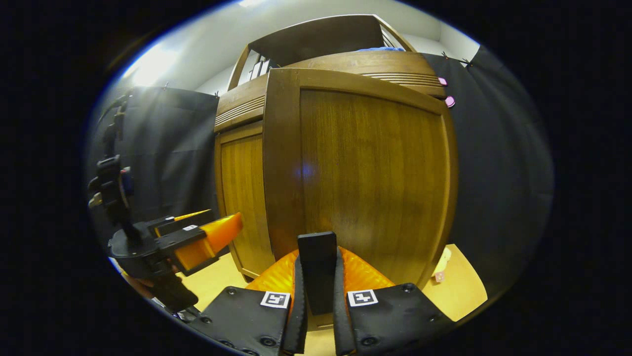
Please tell me the depth of the point at (412, 124) as seen from the camera.
=> 14.5 centimeters.
Compared with the point at (281, 267), is the point at (397, 208) closer to the camera? True or false?
=> False.
What is the true 3D distance from the point at (281, 267) to the point at (285, 129)?
=> 12.4 centimeters.
Estimate the real-world distance between the point at (292, 170) and the point at (383, 196).
=> 9.5 centimeters.
